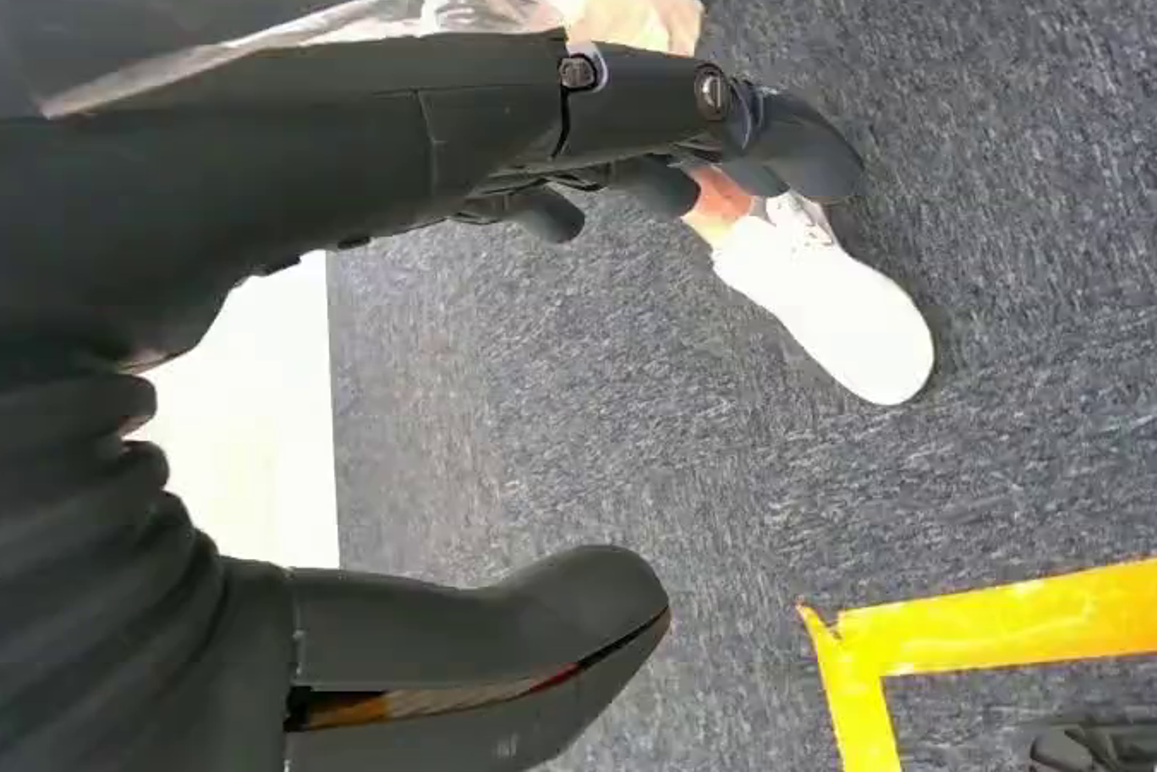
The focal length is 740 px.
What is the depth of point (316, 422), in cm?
155.9
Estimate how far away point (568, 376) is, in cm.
99.8
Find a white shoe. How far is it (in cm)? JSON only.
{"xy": [842, 307], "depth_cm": 63.3}
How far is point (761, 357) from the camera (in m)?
0.772
